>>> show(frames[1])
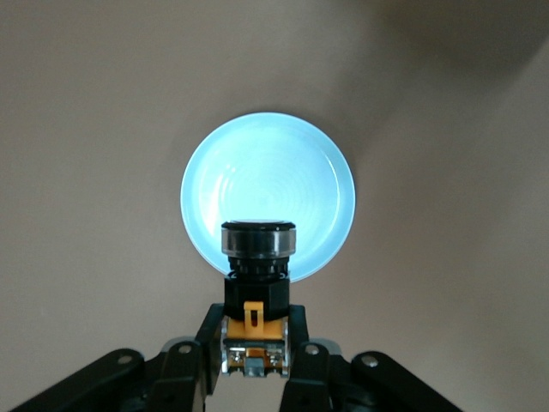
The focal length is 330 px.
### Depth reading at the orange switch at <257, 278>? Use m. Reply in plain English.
0.14 metres.

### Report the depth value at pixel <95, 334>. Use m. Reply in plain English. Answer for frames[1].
Estimated at 0.40 metres.

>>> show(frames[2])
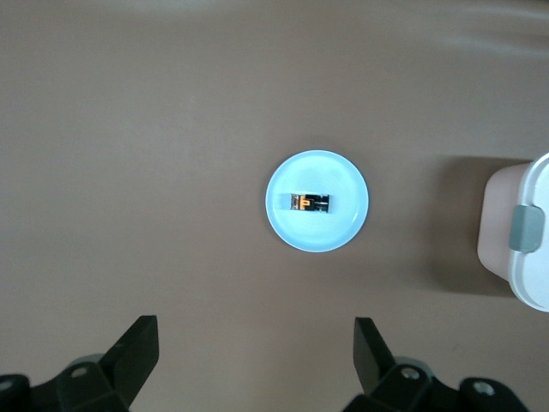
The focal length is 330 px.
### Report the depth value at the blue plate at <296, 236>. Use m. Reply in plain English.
0.62 metres.

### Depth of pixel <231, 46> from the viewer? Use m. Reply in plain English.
About 0.60 metres from the camera.

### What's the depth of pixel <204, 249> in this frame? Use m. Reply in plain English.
Around 0.64 metres.

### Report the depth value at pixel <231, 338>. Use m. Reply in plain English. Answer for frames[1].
Its depth is about 0.14 metres.

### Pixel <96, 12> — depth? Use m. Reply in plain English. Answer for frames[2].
I'd estimate 0.60 metres.

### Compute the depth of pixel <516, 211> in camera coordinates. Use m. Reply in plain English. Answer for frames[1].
About 0.37 metres from the camera.

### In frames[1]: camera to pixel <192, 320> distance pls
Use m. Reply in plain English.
I'd say 0.40 metres.

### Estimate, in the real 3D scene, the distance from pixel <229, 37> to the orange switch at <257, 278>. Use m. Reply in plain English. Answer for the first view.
It's about 0.28 metres.

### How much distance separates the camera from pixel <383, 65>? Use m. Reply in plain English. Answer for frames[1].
Looks like 0.34 metres.

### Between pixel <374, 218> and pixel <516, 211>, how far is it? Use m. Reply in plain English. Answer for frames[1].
That's roughly 0.16 metres.

